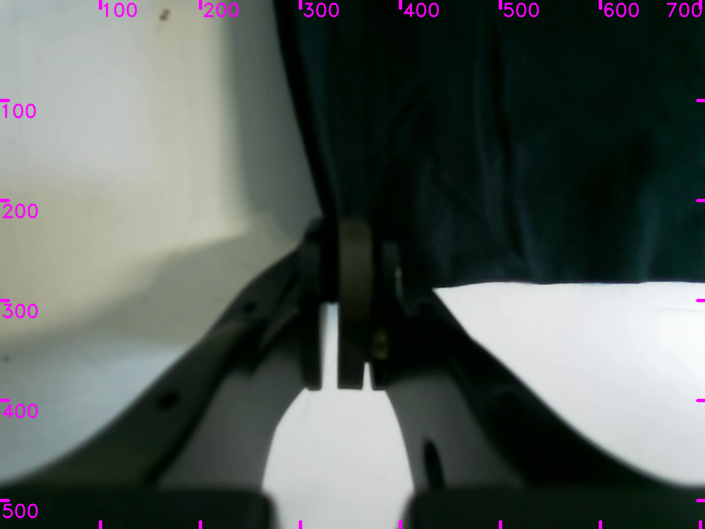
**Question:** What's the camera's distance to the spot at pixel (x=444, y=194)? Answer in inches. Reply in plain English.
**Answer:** The distance between the camera and the spot at pixel (x=444, y=194) comes out to 4.9 inches.

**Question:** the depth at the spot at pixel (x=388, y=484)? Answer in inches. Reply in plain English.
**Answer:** From the look of it, the spot at pixel (x=388, y=484) is 4.9 inches from the camera.

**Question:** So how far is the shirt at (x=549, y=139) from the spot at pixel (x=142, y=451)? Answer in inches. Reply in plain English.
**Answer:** The estimated distance from the spot at pixel (x=142, y=451) to the shirt at (x=549, y=139) is 5.6 inches.

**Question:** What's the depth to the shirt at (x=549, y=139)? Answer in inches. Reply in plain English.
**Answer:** The depth of the shirt at (x=549, y=139) is 5.3 inches.

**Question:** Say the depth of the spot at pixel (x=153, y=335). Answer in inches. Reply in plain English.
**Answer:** The range from the camera to the spot at pixel (x=153, y=335) is 4.2 inches.

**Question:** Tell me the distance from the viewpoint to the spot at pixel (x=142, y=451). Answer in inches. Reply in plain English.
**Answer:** The camera sees the spot at pixel (x=142, y=451) at a depth of 2.0 inches.

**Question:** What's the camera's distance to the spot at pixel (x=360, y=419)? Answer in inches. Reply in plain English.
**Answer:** The range from the camera to the spot at pixel (x=360, y=419) is 4.8 inches.

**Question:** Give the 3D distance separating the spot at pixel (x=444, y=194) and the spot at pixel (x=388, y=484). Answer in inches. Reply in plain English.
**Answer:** A string stretched from the spot at pixel (x=444, y=194) to the spot at pixel (x=388, y=484) would measure 3.7 inches.

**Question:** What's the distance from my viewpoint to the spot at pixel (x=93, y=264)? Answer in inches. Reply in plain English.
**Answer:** In this image, the depth of the spot at pixel (x=93, y=264) is roughly 4.1 inches.

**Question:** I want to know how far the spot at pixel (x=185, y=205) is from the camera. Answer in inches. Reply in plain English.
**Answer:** From where the picture was taken, the spot at pixel (x=185, y=205) is about 4.3 inches away.

